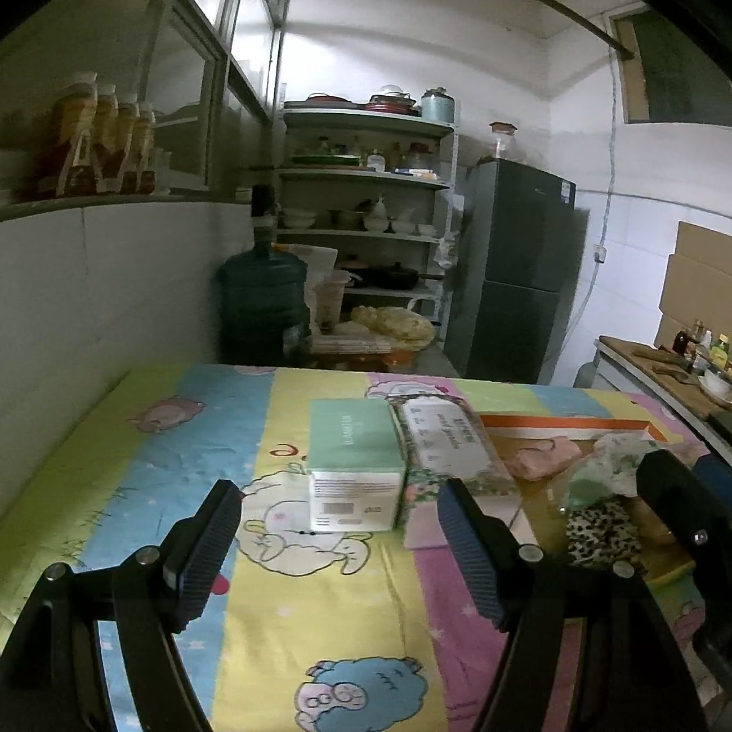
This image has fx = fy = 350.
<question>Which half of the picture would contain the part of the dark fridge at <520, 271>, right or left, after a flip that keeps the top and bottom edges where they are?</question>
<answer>left</answer>
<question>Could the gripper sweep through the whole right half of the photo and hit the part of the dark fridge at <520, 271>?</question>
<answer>yes</answer>
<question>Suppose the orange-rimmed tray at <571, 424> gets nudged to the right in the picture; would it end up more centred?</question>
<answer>no</answer>
